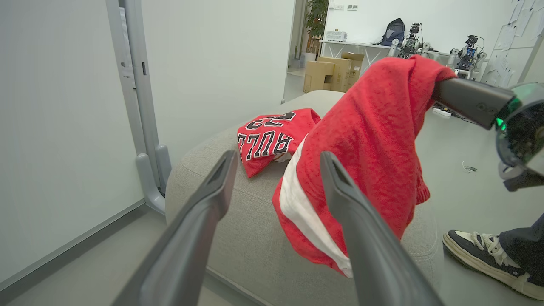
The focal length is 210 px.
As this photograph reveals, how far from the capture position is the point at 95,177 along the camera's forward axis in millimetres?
524

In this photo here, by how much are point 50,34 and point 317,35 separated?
4.772 metres

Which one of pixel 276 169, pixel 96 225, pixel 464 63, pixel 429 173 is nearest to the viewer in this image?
pixel 276 169

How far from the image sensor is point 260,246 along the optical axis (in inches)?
13.56

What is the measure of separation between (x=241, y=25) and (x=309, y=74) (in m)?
2.013

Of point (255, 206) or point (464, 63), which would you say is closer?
point (255, 206)

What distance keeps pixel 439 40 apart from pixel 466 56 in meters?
0.490

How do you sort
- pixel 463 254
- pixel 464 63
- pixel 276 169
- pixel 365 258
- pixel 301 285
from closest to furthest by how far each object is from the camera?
pixel 365 258 → pixel 301 285 → pixel 276 169 → pixel 463 254 → pixel 464 63

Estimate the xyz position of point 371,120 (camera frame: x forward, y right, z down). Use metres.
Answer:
(0.164, 0.078, -0.020)

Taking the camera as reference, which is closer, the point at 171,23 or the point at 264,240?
the point at 264,240

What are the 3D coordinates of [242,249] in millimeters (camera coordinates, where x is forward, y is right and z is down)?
(365, -54, 184)

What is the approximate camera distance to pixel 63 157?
45.2 centimetres

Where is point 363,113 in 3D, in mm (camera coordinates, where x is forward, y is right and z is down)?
(168, 74, -26)

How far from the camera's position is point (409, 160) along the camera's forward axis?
6.24 inches

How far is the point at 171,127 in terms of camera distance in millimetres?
704

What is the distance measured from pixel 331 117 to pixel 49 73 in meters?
0.558

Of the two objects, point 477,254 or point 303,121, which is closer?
point 303,121

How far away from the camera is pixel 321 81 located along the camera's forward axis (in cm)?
268.1

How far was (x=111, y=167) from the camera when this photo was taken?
1.821 feet

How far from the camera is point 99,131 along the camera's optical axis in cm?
50.7

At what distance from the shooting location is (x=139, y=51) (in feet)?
1.788

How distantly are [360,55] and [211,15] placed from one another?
9.396 feet

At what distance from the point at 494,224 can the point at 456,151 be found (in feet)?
2.681
